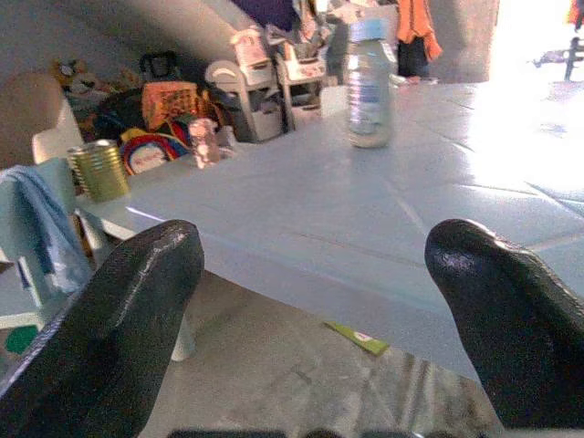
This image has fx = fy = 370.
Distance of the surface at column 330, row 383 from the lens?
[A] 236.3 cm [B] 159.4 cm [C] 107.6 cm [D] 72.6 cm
[C] 107.6 cm
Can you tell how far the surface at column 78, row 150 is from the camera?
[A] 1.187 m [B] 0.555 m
[A] 1.187 m
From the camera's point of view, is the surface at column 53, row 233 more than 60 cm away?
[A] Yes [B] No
[A] Yes
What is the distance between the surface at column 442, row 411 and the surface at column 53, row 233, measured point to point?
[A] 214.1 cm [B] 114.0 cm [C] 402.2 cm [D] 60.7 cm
[B] 114.0 cm
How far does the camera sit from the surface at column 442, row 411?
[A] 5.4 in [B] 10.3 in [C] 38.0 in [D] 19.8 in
[C] 38.0 in
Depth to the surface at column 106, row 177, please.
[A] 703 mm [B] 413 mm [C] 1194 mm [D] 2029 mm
[C] 1194 mm
